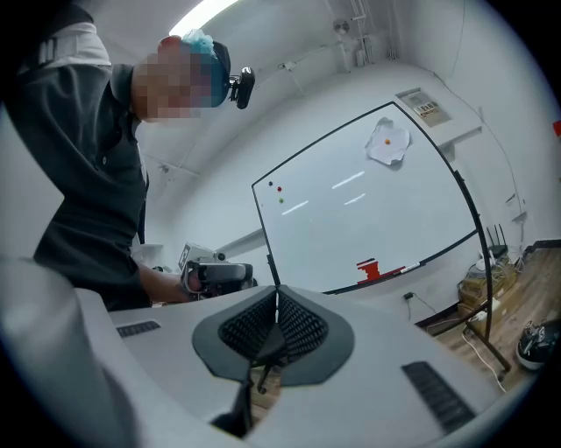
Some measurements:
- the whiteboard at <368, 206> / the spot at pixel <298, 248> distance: 47.0 cm
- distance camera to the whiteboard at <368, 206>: 62.2 cm
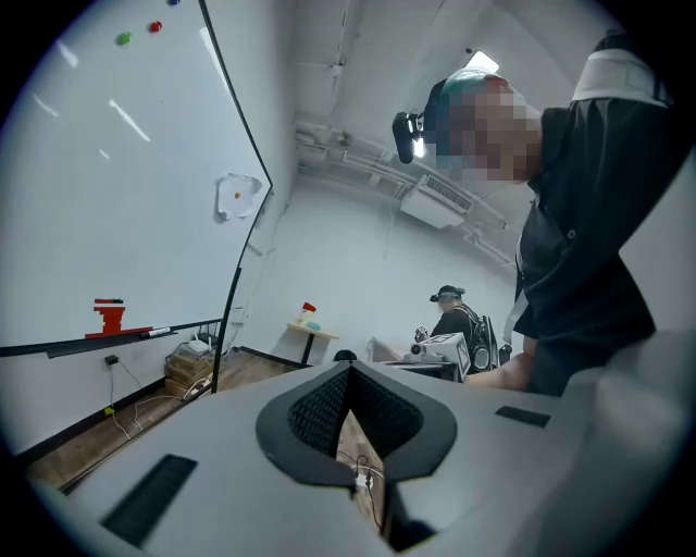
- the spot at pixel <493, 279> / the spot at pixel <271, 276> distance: 435.5 cm
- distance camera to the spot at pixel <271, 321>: 218.8 cm
